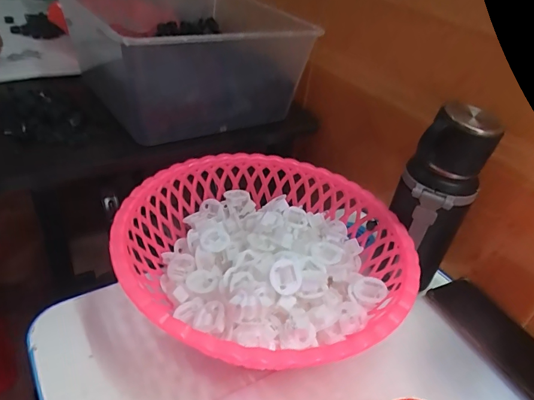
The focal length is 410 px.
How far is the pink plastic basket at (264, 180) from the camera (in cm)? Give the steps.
Endpoints: (109, 257), (418, 257)
Real size ≈ 33.7 cm
Size in pixels = 418 - 109 = 309 px
Depth = focal length * real size / size in pixels = 410 * 33.7 / 309 = 44.7 cm
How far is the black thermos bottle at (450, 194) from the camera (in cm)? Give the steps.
Endpoints: (503, 131), (419, 291)
Real size ≈ 20.4 cm
Size in pixels = sqrt((503 - 419)^2 + (291 - 131)^2) = 181 px
Depth = focal length * real size / size in pixels = 410 * 20.4 / 181 = 46.2 cm
